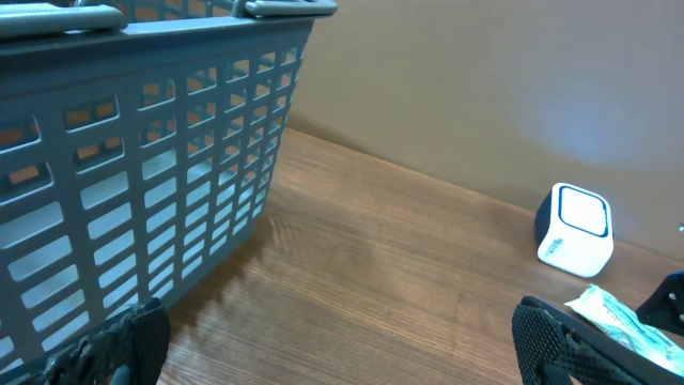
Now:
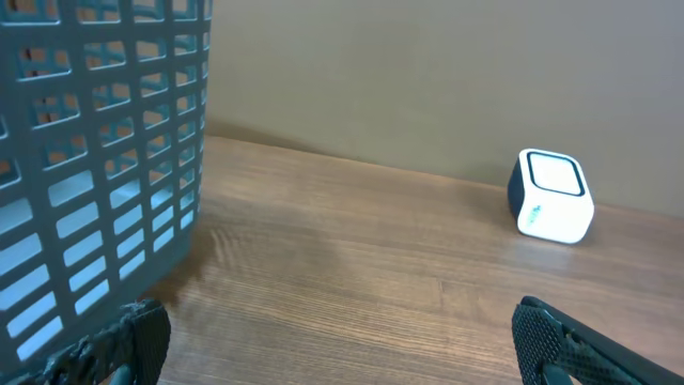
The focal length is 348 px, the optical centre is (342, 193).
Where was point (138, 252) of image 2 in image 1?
[223, 236]
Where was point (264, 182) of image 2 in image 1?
[316, 176]
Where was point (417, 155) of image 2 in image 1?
[456, 169]
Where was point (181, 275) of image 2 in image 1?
[246, 253]
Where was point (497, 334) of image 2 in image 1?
[498, 346]
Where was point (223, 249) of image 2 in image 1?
[279, 236]
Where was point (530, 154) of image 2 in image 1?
[563, 188]
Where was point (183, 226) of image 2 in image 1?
[253, 216]
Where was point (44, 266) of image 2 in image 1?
[173, 246]
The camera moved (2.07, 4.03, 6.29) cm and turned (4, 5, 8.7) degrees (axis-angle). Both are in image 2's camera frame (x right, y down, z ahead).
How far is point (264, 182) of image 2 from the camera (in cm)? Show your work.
Match in image 1: (316, 176)
Lens distortion: small
Without the rotation = (316, 176) rotated by (-4, -5, -8.7) degrees = (285, 207)
Disparity in y = 207 - 182 = 25 px
Pixels from centre = 207 - 193 = 14 px
Depth = (focal length * move down - pixels from centre * move ahead) / disparity = (348 * 4.03 - 14 * 6.29) / 25 = (1402.44 - 88.06) / 25 = 1314.38 / 25 = 52.6 cm
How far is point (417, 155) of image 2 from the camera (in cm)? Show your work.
Match in image 1: (456, 169)
Lens distortion: small
Without the rotation = (456, 169) rotated by (-4, -5, -8.7) degrees = (420, 179)
Disparity in y = 179 - 155 = 24 px
Pixels from centre = 179 - 193 = -14 px
Depth = (focal length * move down - pixels from centre * move ahead) / disparity = (348 * 4.03 - (-14) * 6.29) / 24 = (1402.44 - (-88.06)) / 24 = 1490.5 / 24 = 62.1 cm
